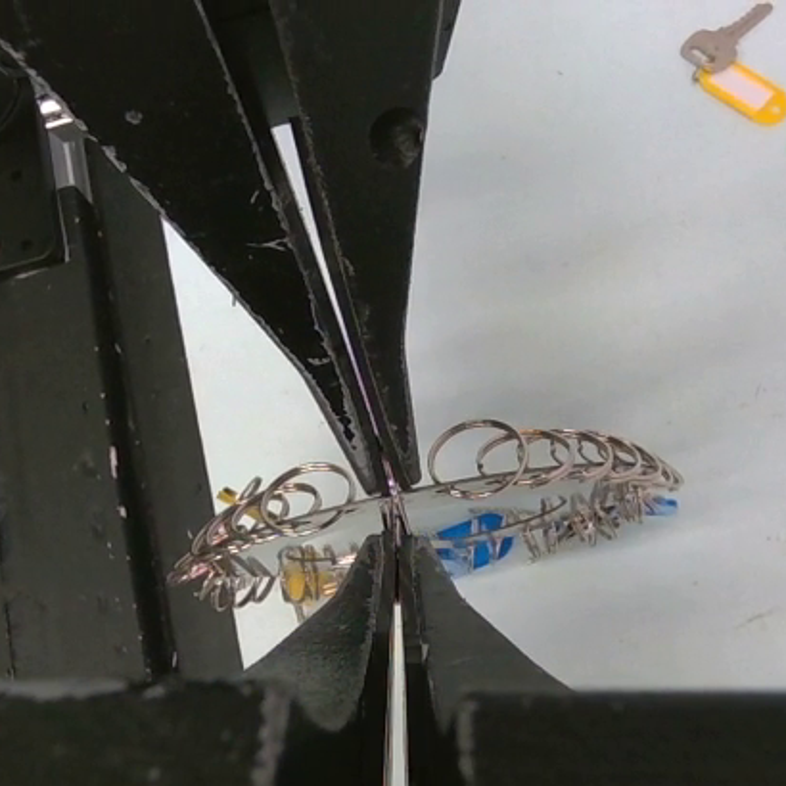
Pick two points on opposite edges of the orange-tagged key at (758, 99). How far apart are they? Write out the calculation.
True size ≈ 4.0 cm
Edges: (717, 73), (785, 116)
Size in the image = √((785 - 717)² + (116 - 73)²) = 80 px
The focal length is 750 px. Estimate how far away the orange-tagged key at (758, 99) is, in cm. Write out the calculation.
Distance from the camera = focal length × true size / size in the image = 750 × 4.0 / 80 = 37.5 cm
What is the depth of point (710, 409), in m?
0.342
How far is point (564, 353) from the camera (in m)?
0.352
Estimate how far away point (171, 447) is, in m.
0.366
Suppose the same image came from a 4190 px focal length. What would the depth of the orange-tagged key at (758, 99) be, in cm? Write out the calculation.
Distance from the camera = focal length × true size / size in the image = 4190 × 4.0 / 80 = 209.5 cm
